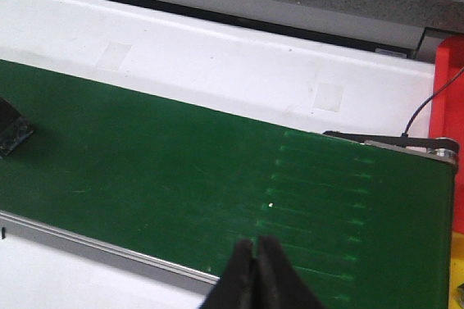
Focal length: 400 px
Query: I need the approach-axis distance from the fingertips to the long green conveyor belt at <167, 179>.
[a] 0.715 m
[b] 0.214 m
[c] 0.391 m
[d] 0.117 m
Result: [b]
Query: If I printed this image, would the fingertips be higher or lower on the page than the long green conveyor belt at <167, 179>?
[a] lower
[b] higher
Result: [a]
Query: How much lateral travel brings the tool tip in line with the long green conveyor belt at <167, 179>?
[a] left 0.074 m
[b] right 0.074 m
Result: [a]
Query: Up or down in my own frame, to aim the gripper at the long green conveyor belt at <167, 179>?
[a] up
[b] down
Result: [b]
